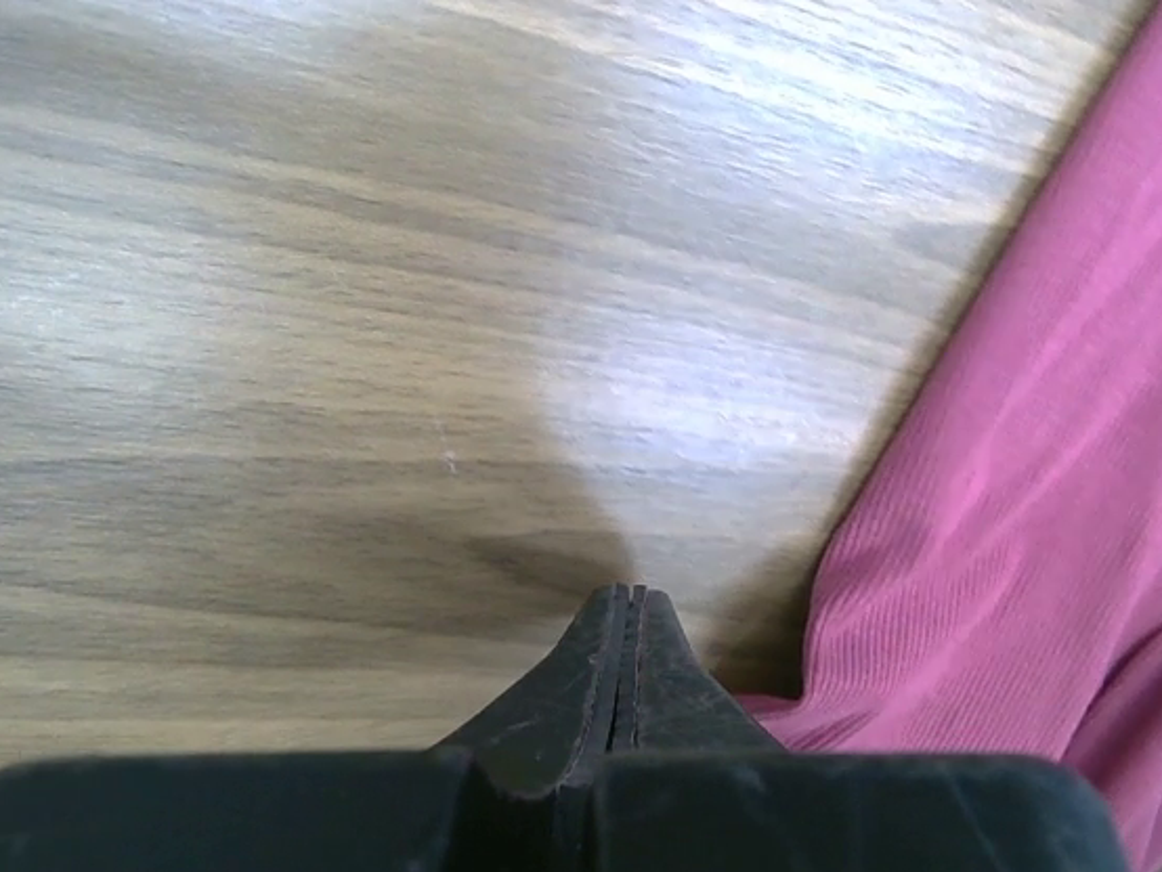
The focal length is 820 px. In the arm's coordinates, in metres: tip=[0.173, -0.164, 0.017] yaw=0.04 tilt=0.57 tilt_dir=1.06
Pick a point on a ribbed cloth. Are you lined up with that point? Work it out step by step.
Ribbed cloth: at (1074, 571)
Spot straight below the gripper: (622, 588)
Offset right in the image ≈ 0.106 m
Offset up in the image ≈ -0.012 m (measured in the arm's xy plane; from this camera angle, the point appears above the landing spot)
Image right, in the arm's axes = (cos(yaw), sin(yaw)) = (cos(0.04), sin(0.04)) = (0.999, 0.040)
Image up, in the arm's axes = (-sin(yaw), cos(yaw)) = (-0.040, 0.999)
Move = offset right · image right + offset up · image up = 0.106 · (0.999, 0.040) + (-0.012) · (-0.040, 0.999) = (0.106, -0.008) m
Target = tip + move = (0.173, -0.164) + (0.106, -0.008) = (0.279, -0.172) m
Length of the move = √(0.106² + (-0.008)²) = 0.106 m
Lined up (within 0.02 m)? 0.106 ≥ 0.02, so no
